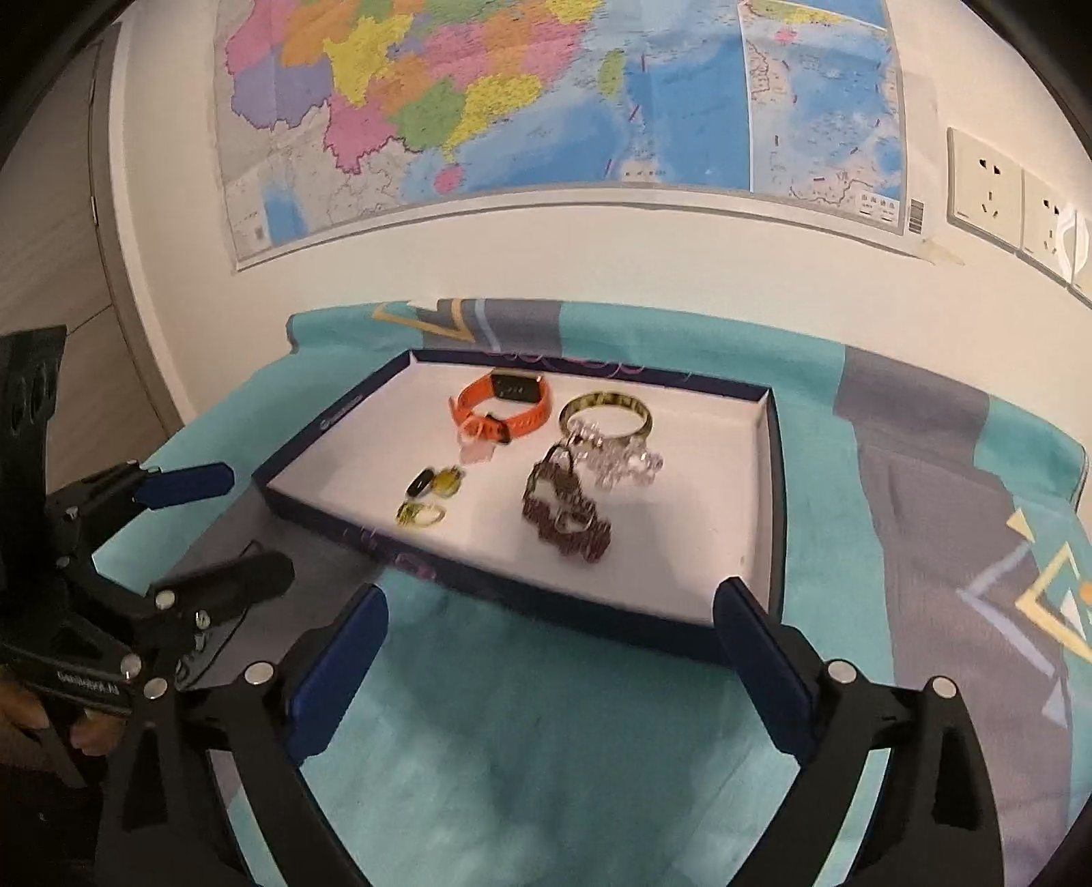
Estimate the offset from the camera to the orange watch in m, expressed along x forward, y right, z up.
[0.305, -0.031, 0.063]

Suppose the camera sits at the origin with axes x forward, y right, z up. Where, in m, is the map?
[0.294, -0.099, 0.328]

